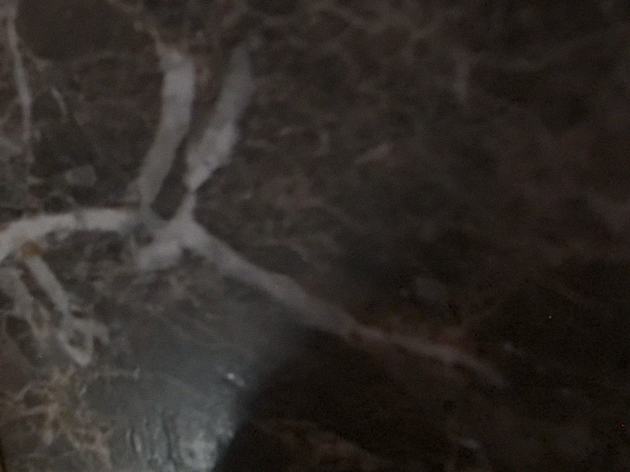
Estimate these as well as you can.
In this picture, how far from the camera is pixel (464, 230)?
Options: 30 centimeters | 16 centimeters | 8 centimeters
8 centimeters

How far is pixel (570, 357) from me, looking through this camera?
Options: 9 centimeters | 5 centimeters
9 centimeters

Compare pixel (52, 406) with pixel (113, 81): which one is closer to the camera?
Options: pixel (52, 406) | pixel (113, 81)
pixel (113, 81)

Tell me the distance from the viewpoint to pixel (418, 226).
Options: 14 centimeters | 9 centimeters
9 centimeters

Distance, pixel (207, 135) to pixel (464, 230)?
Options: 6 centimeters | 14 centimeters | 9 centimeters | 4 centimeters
4 centimeters

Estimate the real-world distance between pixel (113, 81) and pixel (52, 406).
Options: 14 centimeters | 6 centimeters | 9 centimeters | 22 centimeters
6 centimeters

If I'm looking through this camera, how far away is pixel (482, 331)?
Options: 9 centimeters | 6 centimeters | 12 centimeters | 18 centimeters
9 centimeters

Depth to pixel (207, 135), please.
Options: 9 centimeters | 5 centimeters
9 centimeters

